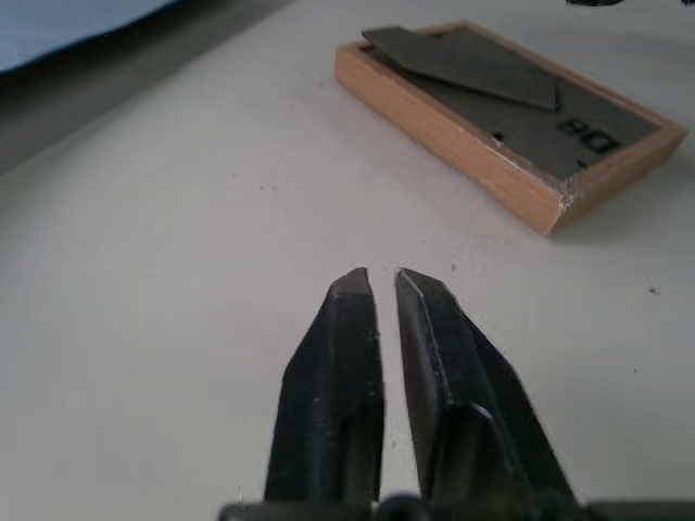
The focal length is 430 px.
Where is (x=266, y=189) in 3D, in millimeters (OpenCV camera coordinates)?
(-40, -36, 210)

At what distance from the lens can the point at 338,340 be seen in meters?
0.069

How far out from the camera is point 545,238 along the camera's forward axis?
205 mm

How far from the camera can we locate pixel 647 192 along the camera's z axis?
0.775 feet

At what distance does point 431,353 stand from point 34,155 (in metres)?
0.230

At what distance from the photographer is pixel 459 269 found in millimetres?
187

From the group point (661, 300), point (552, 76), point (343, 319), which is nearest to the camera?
point (343, 319)

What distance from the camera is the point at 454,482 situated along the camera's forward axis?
67 mm

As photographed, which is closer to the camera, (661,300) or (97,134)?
(661,300)

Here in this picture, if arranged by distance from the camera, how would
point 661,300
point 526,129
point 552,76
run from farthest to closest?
1. point 552,76
2. point 526,129
3. point 661,300

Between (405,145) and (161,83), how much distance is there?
0.507 feet

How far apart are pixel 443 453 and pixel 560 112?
22.2 cm

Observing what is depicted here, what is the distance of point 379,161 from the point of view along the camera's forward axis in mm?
233

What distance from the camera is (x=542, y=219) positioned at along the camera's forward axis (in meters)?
0.192

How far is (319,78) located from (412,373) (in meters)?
0.252

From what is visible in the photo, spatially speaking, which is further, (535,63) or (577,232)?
(535,63)

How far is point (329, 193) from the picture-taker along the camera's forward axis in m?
0.212

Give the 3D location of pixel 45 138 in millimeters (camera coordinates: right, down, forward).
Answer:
(-156, -64, 218)

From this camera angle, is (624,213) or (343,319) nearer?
(343,319)

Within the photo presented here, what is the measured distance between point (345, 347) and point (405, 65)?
0.211 m

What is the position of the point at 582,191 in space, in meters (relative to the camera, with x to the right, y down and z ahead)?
(0.103, -0.031, 0.186)

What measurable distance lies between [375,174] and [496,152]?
0.062m

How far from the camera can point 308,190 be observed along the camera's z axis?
0.212 meters
